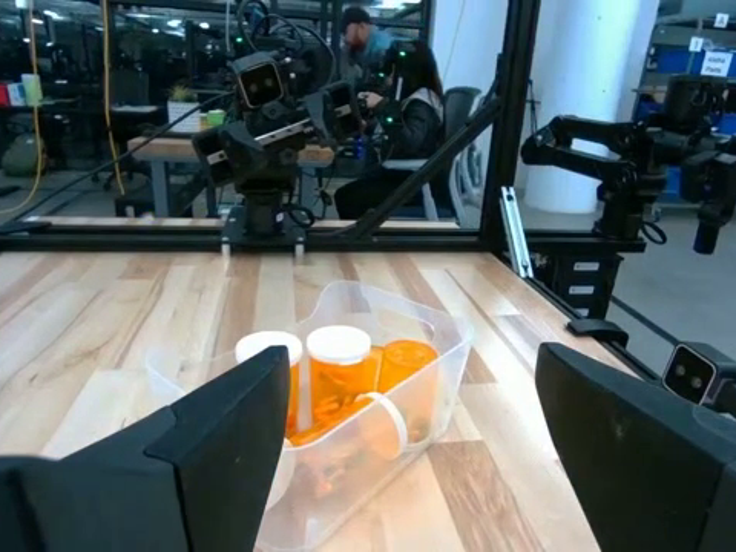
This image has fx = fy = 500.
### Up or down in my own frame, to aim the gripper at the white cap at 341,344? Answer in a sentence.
For pointing at the white cap at 341,344, the required vertical shift in the tool frame is down.

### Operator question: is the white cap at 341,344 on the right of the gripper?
no

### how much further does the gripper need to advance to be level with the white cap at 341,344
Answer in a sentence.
For the fingertips to be even with the white cap at 341,344, the arm must advance 0.227 metres.

